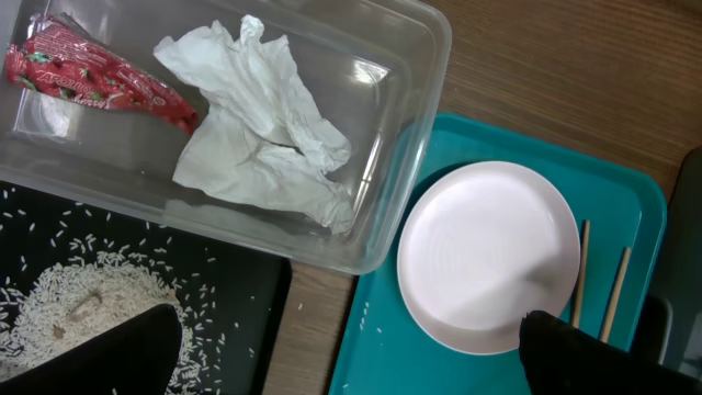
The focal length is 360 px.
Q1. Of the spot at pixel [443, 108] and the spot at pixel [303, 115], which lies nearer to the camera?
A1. spot at pixel [303, 115]

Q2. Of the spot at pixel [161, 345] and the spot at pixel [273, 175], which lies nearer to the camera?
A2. spot at pixel [161, 345]

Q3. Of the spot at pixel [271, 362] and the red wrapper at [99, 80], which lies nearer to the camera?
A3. red wrapper at [99, 80]

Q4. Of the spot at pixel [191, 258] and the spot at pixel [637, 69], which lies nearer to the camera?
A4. spot at pixel [191, 258]

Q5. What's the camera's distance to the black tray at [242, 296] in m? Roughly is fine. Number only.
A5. 0.33

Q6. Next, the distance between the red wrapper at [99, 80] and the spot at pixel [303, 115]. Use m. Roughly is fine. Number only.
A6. 0.16

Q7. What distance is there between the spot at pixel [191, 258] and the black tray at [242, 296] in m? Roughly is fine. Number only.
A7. 0.06

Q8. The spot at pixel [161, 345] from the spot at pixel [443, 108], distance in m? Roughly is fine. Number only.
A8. 0.32

